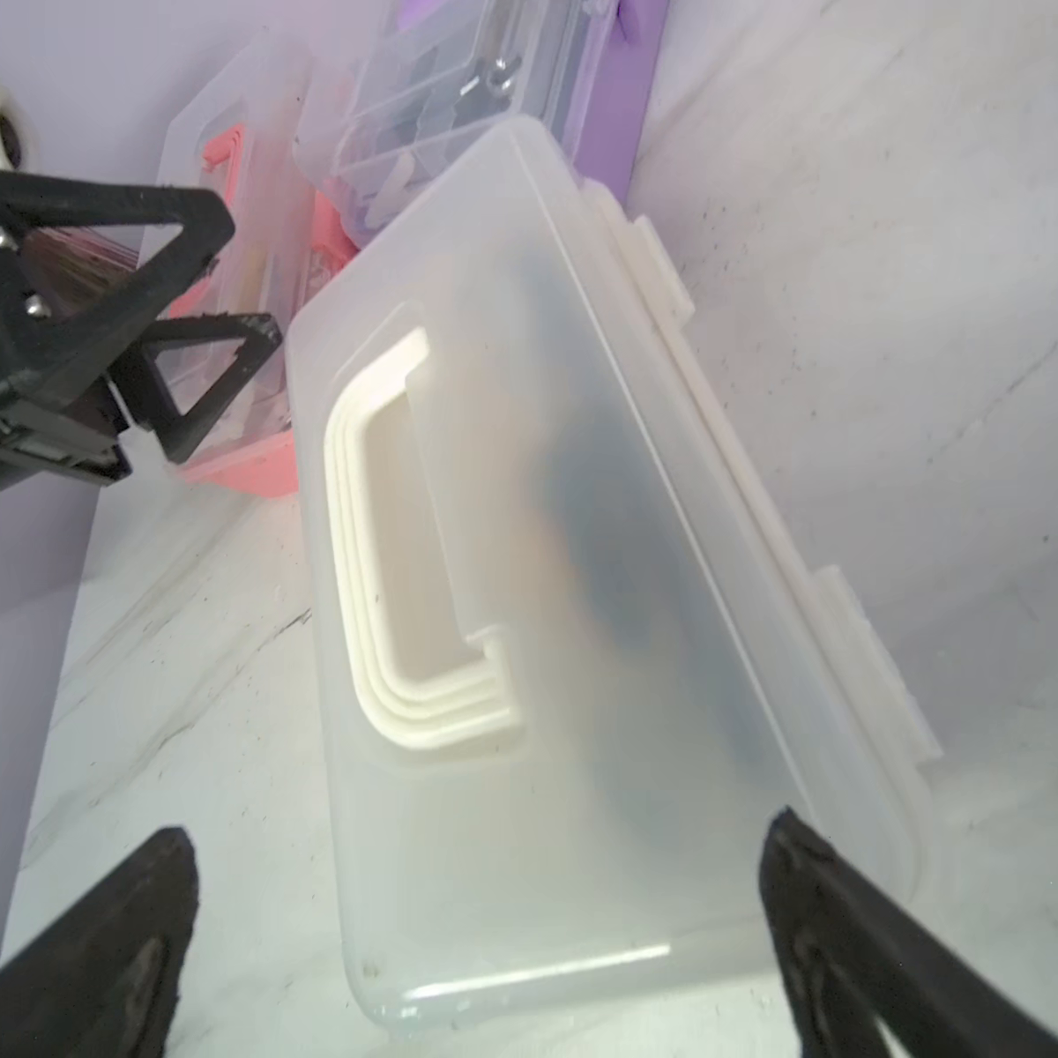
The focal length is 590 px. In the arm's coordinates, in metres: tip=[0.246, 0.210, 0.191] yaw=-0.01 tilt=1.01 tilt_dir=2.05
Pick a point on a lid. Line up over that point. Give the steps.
Lid: pixel (601, 677)
Spot straight below the gripper: (620, 833)
Gap right in the picture ≈ -0.001 m
Gap up in the picture ≈ 0.033 m
Picture right, in the arm's axes = (cos(yaw), sin(yaw)) = (cos(-0.01), sin(-0.01)) = (1.000, -0.010)
Picture up, in the arm's axes = (-sin(yaw), cos(yaw)) = (0.010, 1.000)
Move = gap right × picture right + gap up × picture up = -0.001 × (1.000, -0.010) + 0.033 × (0.010, 1.000) = (-0.001, 0.033) m
New position = tip + move = (0.246, 0.210) + (-0.001, 0.033) = (0.245, 0.243) m
Distance to move = √((-0.001)² + 0.033²) = 0.033 m
Lined up to begin with (within 0.02 m)? 0.033 ≥ 0.02, so no
